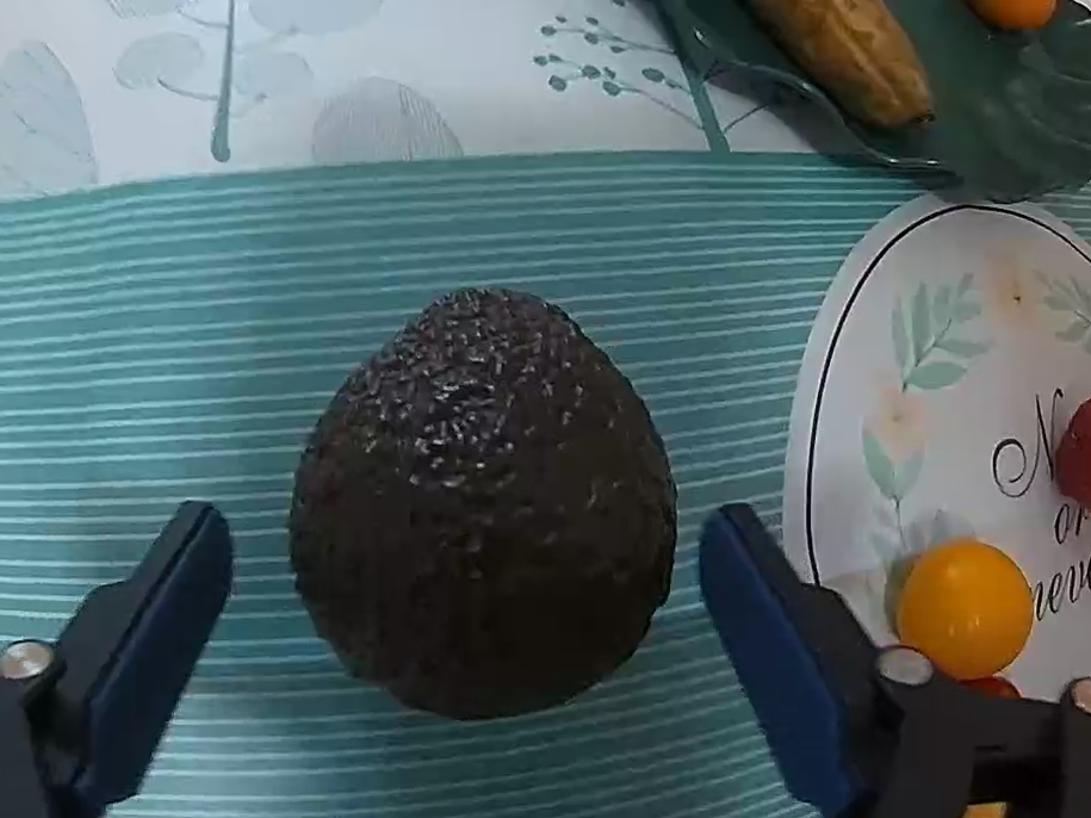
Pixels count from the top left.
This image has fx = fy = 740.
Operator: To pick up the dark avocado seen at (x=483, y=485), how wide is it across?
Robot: 57 millimetres.
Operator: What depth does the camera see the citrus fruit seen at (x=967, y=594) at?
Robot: 121 millimetres.
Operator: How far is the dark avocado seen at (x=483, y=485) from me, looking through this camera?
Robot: 89 millimetres.
